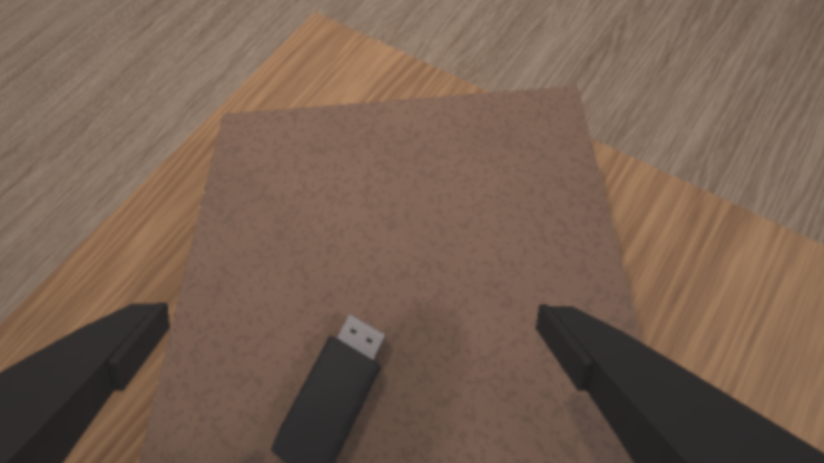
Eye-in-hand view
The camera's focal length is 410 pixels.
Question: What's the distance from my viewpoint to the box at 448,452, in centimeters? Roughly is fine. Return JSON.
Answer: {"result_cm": 12}

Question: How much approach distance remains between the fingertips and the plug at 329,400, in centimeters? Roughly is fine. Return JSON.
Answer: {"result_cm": 1}

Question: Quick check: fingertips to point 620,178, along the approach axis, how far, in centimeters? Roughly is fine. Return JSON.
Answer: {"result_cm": 9}

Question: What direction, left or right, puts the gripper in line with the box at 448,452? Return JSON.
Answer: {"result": "right"}

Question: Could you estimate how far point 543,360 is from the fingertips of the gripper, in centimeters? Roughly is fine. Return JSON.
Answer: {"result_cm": 7}

